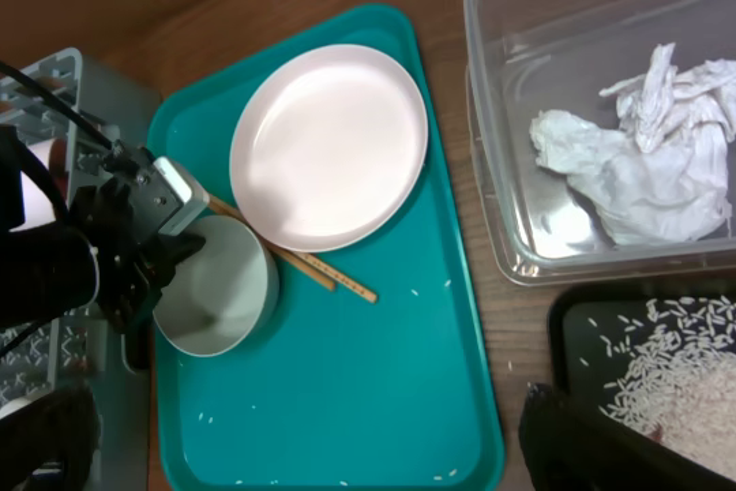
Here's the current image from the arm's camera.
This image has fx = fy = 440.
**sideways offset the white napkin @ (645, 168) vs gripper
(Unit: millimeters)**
right: 198

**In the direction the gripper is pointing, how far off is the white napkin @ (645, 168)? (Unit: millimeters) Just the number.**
182

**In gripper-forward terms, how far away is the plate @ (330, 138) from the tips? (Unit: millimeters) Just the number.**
331

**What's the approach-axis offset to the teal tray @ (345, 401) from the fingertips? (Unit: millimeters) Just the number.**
199

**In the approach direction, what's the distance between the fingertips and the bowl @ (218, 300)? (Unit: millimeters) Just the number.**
292

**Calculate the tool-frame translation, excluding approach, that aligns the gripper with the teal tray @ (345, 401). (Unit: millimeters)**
right: 30, down: 192

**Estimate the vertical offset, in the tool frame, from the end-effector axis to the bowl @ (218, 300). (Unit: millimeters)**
down: 156

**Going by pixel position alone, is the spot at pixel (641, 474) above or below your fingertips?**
below

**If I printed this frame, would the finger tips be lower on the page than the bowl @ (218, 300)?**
yep

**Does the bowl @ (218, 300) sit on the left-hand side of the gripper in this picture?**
yep

